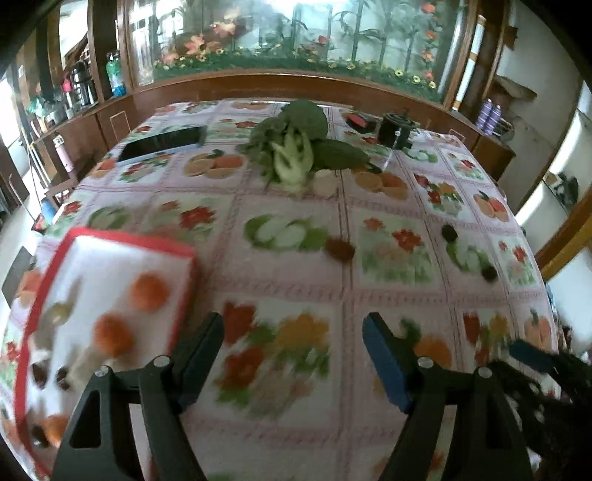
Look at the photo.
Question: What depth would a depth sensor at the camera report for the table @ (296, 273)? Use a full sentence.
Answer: Looking through the camera, the table @ (296, 273) is about 204 mm away.

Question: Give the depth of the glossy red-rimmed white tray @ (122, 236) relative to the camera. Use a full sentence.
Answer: Judging by eye, the glossy red-rimmed white tray @ (122, 236) is 181 mm from the camera.

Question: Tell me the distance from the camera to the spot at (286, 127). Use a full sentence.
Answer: The distance from the camera to the spot at (286, 127) is 289 mm.

